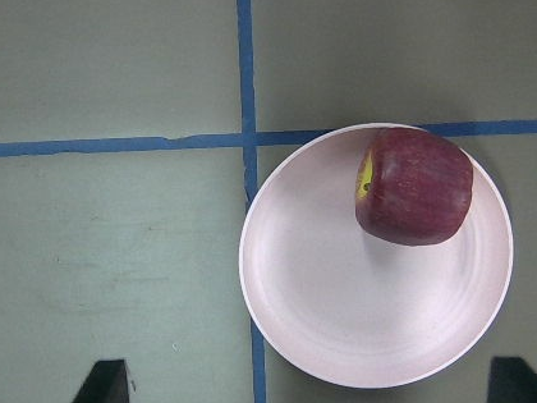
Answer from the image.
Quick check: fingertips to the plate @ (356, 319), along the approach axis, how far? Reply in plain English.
The remaining forward travel before the fingers are even with the plate @ (356, 319) is 11.6 inches.
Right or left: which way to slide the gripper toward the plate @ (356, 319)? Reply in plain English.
The plate @ (356, 319) is positioned to the gripper's right.
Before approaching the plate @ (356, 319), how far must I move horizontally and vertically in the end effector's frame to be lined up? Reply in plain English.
The in-plane displacement from the gripper axis to the plate @ (356, 319) amounts to 2.1 inches right and 3.7 inches down.
